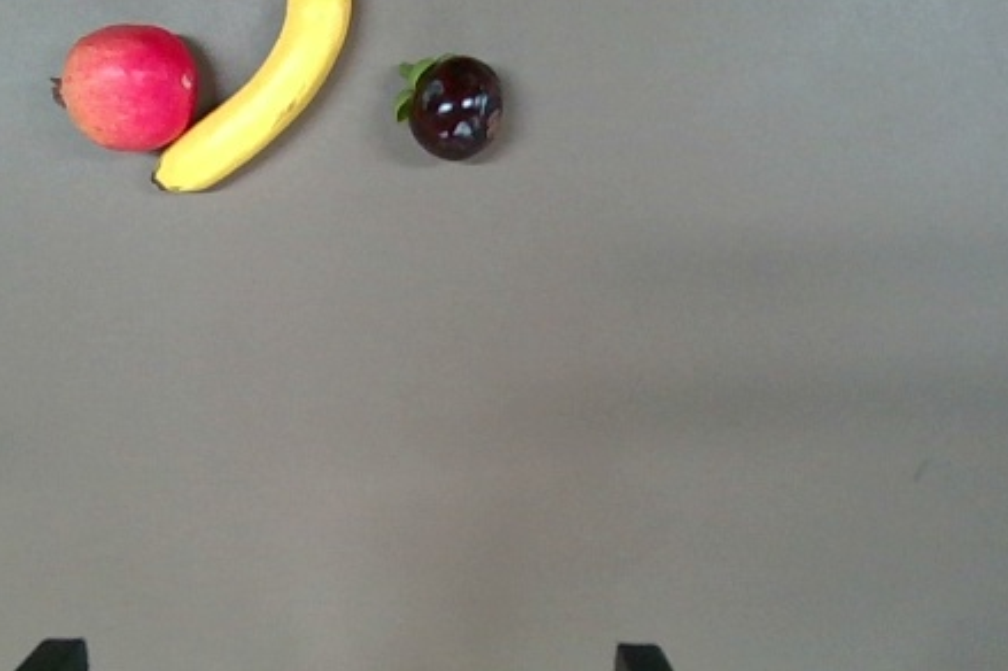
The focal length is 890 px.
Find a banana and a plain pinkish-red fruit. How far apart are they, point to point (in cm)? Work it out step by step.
Banana: at (228, 136), depth ≈ 54.7 cm
Plain pinkish-red fruit: at (127, 88), depth ≈ 51.1 cm
Gap across the image ≈ 5.5 cm
Depth gap = 54.7 - 51.1 = 3.6 cm
Distance = √(gap across the image² + depth gap²) = √(5.5² + 3.6²) = 6.6 cm
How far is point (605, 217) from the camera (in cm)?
58.3
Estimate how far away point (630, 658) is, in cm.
14.2
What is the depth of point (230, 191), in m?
0.590
